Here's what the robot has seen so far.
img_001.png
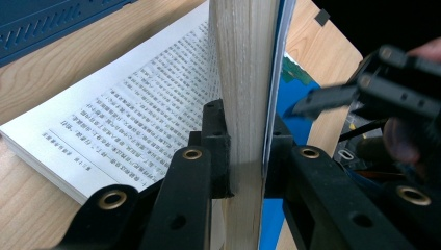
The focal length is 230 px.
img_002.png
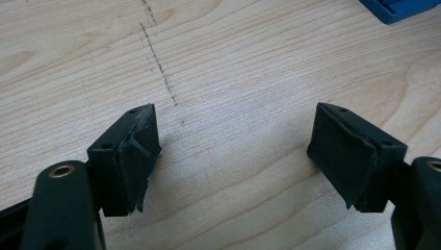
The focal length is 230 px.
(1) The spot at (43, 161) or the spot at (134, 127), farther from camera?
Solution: spot at (43, 161)
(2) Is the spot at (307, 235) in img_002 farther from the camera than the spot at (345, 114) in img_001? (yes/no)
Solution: no
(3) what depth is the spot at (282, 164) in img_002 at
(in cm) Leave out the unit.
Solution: 10.7
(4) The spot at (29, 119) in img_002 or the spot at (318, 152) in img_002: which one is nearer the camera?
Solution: spot at (318, 152) in img_002
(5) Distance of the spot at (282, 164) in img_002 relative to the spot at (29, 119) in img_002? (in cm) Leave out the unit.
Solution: 13.0
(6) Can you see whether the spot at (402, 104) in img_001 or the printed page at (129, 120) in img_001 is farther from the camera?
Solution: printed page at (129, 120) in img_001
